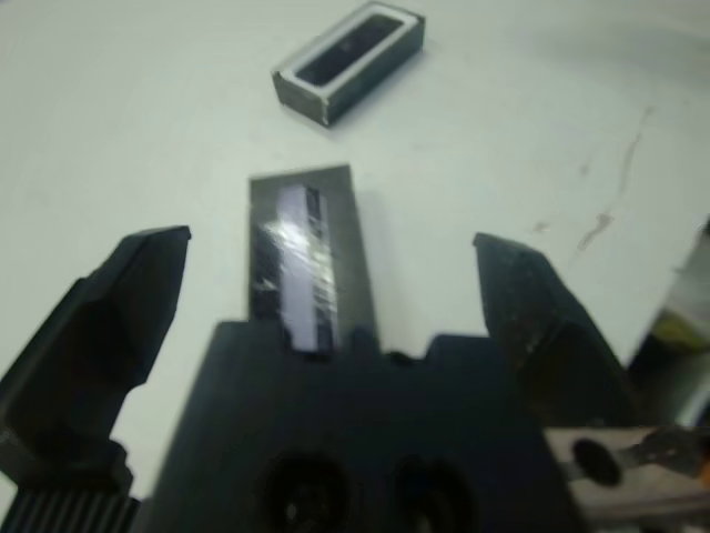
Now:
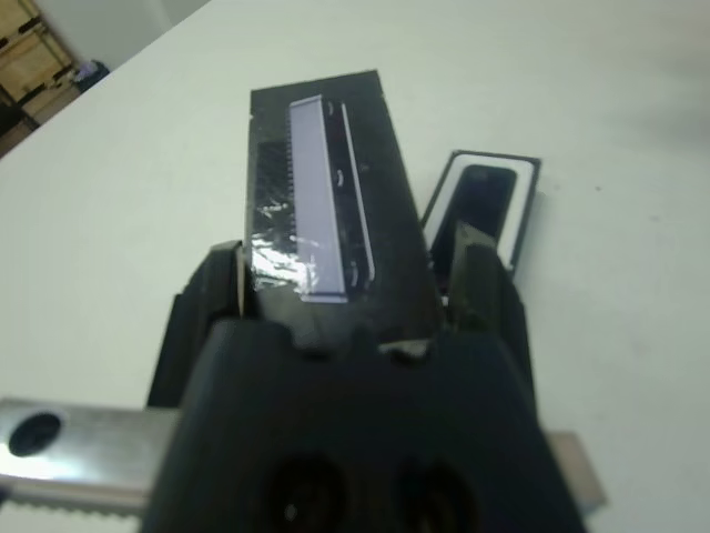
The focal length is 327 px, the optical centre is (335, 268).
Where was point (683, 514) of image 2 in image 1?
[386, 238]
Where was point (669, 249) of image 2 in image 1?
[484, 106]
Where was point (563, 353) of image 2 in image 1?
[369, 148]
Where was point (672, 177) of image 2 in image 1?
[528, 64]
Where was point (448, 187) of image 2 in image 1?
[351, 23]
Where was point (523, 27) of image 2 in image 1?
out of view
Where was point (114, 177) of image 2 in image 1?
out of view
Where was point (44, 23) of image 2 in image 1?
out of view
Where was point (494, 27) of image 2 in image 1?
out of view
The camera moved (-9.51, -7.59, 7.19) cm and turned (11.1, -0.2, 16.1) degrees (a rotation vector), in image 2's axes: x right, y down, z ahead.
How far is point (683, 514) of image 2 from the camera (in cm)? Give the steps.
Same point in image 1: (386, 238)
Lens distortion: too large to triangulate
Depth: about 10.5 cm
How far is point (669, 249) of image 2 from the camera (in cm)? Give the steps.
Same point in image 1: (484, 106)
Lens distortion: too large to triangulate
Depth: about 15.9 cm
